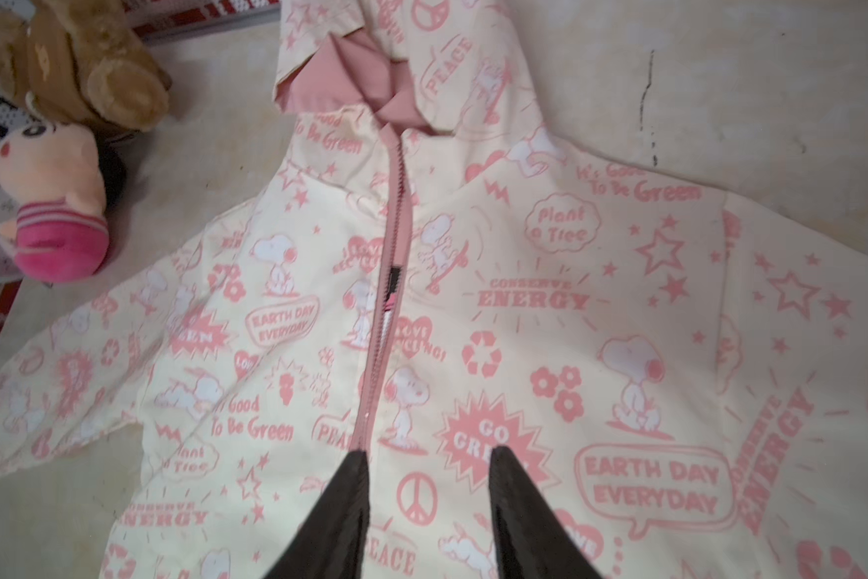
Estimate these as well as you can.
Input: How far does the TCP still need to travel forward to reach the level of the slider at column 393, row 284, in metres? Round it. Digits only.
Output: 0.18
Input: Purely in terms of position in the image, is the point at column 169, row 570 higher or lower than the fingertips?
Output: lower
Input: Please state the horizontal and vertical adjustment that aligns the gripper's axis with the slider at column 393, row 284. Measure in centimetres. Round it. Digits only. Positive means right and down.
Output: [-3, 3]
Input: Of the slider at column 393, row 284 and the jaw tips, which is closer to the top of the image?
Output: the slider at column 393, row 284
